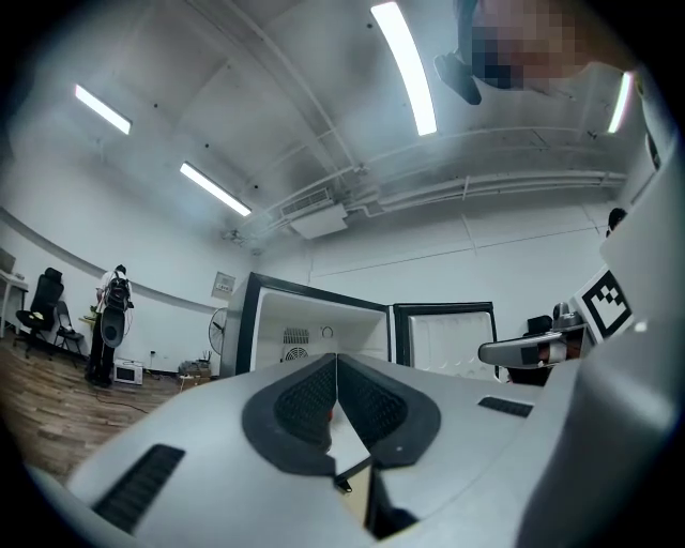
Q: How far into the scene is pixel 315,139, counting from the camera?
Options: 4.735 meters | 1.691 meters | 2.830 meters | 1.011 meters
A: 1.691 meters
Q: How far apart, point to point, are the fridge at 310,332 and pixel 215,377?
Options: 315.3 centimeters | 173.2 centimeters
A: 315.3 centimeters
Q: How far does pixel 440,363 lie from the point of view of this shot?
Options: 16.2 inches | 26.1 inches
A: 16.2 inches
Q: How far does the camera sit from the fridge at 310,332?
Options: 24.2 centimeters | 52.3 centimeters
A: 52.3 centimeters
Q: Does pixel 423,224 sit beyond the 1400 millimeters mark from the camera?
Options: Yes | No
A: Yes
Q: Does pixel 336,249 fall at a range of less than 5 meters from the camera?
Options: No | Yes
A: Yes
